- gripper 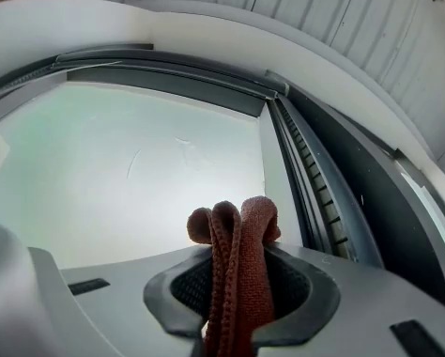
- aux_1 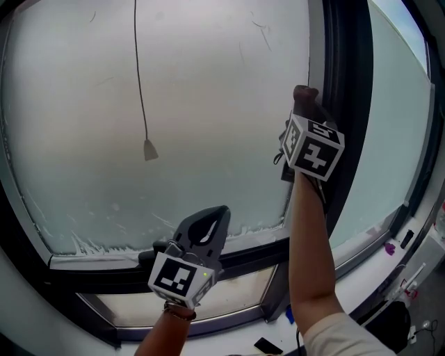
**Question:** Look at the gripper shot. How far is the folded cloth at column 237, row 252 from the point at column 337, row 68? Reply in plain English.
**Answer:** approx 132.0 centimeters

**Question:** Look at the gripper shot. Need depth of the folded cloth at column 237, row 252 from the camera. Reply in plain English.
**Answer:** 7.7 centimeters.

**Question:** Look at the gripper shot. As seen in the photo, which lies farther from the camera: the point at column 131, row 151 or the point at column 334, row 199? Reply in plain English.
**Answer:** The point at column 131, row 151 is deeper.

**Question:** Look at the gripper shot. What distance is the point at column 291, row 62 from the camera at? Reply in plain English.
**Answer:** That's 72.6 centimeters.

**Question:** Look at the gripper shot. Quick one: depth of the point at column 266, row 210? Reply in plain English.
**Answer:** It's roughly 9.4 centimeters from the lens.

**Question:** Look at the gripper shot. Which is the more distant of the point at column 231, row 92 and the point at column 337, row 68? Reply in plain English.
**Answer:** Looks like the point at column 337, row 68.

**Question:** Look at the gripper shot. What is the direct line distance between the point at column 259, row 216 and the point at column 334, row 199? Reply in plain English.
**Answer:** They're about 5.6 centimeters apart.

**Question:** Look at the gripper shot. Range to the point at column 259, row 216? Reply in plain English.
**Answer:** Looks like 9.0 centimeters.

